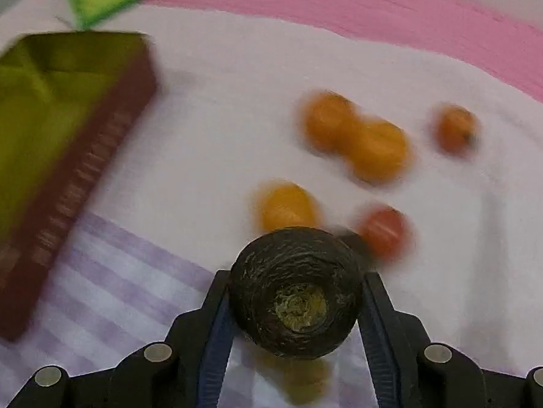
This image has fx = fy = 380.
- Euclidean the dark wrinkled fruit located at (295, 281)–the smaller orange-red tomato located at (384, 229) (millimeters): 97
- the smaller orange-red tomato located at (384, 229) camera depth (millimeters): 189
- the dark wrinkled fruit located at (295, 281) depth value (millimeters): 103
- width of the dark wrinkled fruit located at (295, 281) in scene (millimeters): 38
